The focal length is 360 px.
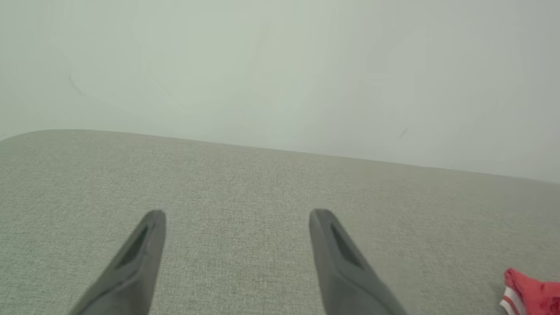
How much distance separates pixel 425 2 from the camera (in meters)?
0.606

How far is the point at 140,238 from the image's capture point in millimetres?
89

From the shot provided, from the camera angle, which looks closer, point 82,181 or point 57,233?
point 57,233

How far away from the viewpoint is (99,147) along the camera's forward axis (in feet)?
1.367

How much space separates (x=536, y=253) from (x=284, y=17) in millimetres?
458

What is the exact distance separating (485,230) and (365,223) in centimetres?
12.1

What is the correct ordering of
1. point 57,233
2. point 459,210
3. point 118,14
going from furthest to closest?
1. point 118,14
2. point 459,210
3. point 57,233

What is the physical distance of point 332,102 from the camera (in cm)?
64.8

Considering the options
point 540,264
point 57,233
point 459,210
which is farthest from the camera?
point 459,210

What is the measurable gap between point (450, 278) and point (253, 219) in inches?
6.46

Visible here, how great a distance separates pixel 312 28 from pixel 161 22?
0.783 ft

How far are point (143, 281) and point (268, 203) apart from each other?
26.0 cm

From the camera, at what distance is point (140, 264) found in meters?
0.080

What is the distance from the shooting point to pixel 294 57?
61.6 centimetres

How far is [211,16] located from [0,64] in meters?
0.373

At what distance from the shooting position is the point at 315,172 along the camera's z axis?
426 mm

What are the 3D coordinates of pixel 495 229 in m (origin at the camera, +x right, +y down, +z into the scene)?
(0.210, 0.072, 0.364)

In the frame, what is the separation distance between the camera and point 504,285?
28.6 cm

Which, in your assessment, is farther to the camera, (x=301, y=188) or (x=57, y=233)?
(x=301, y=188)

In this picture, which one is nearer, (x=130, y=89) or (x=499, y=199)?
(x=499, y=199)

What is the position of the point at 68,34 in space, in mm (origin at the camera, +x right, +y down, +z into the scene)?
(-344, -203, 566)

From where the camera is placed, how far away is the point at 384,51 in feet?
2.054

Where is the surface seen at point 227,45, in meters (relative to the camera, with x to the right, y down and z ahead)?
(-0.086, -0.180, 0.599)
